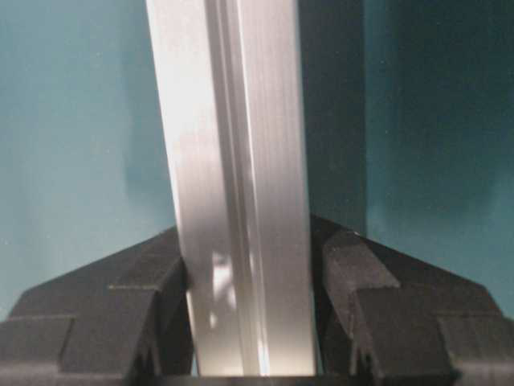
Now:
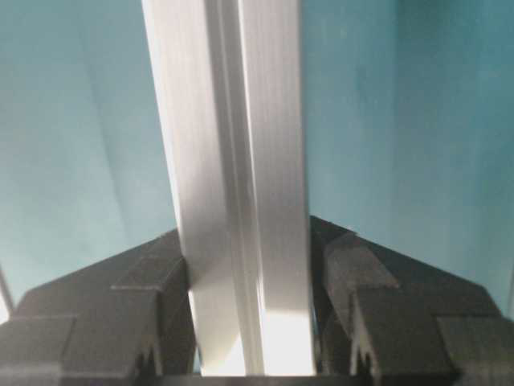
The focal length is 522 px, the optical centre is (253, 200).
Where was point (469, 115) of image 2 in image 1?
out of view
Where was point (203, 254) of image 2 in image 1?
moved
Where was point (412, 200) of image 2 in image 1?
out of view
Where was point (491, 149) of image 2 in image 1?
out of view
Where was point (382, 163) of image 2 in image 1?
out of view
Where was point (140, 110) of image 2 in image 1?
out of view
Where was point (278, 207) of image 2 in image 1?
moved
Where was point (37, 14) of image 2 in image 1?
out of view
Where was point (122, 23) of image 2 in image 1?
out of view
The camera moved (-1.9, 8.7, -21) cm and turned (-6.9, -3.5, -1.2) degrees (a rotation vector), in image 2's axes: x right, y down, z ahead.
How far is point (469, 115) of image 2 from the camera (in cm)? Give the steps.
Same point in image 1: out of view, so can't triangulate
Depth by eye: about 37.9 cm
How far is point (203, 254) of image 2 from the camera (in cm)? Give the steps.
Same point in image 1: it moved, so can't triangulate
Depth by eye: about 11.7 cm
